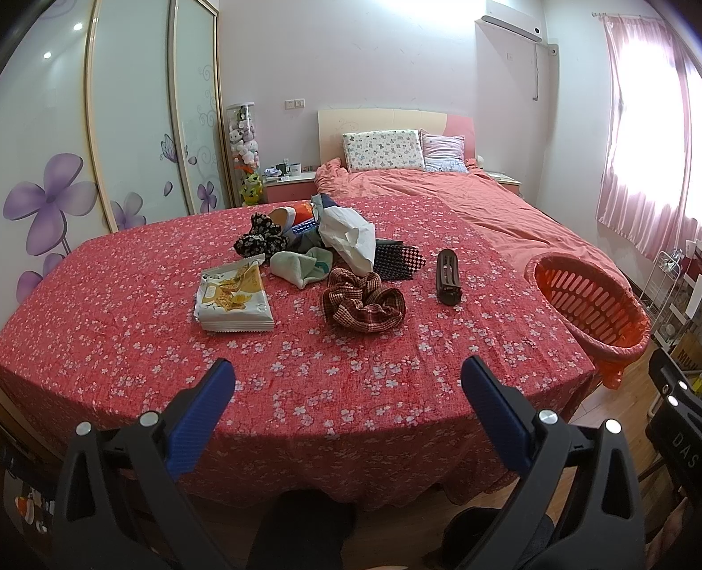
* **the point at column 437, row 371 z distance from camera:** 0.23 meters
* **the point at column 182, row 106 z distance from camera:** 1.23 meters
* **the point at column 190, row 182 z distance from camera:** 1.45 meters
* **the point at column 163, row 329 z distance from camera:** 0.27 meters
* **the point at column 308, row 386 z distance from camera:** 0.22 meters
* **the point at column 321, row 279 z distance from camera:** 0.35 meters
